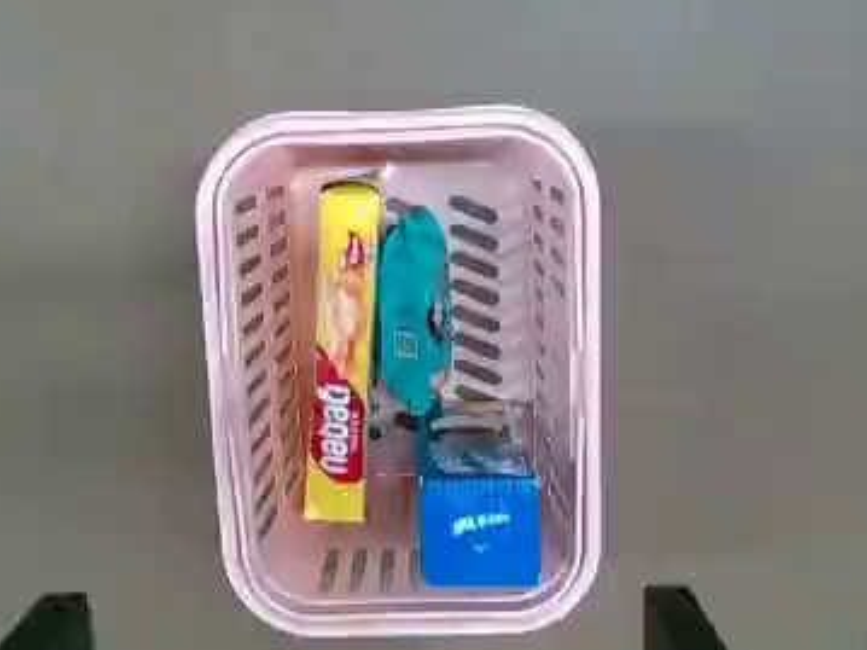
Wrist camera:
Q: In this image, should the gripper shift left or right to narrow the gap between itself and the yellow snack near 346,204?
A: left
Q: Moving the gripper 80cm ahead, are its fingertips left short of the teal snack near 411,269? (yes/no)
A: no
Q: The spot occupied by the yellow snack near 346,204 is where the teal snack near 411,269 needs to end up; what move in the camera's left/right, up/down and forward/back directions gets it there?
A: left 3.5cm; up 3.6cm; back 5.1cm
